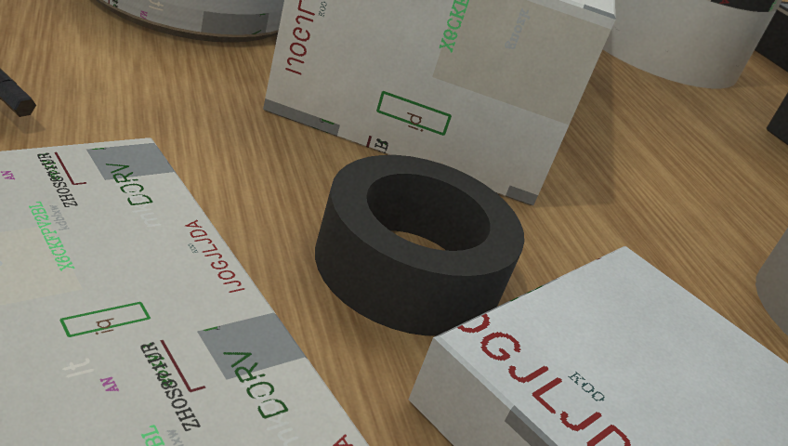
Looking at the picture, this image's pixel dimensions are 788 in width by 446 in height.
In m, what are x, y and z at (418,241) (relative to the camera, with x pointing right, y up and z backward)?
(0.007, -0.005, -0.223)

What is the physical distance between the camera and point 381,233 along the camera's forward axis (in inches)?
7.39

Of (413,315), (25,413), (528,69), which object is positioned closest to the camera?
(25,413)

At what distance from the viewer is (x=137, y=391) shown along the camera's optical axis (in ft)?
0.399

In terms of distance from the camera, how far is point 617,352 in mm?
173

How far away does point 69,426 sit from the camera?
0.373 ft

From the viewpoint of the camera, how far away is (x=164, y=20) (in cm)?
27.8

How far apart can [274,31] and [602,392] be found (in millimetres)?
193

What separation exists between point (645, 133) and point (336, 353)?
0.648 ft

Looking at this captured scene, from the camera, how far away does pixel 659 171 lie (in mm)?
301

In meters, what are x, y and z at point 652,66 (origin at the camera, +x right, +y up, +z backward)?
(0.123, 0.075, -0.386)

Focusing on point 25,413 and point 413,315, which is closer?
point 25,413

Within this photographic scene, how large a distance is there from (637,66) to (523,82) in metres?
0.177

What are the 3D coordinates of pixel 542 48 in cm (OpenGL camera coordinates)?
(4.2, 4.9, -22.8)

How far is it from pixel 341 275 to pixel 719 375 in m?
0.087

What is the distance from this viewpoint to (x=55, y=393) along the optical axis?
0.386 ft

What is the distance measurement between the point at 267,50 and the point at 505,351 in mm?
173

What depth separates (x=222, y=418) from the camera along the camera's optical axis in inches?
4.80

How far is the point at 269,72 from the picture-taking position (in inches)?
11.09

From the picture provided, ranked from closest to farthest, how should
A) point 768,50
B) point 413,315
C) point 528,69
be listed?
point 413,315 → point 528,69 → point 768,50

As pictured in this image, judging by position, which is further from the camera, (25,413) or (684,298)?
(684,298)

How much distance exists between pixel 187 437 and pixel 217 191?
10.8 centimetres

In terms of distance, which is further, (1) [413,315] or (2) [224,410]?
(1) [413,315]
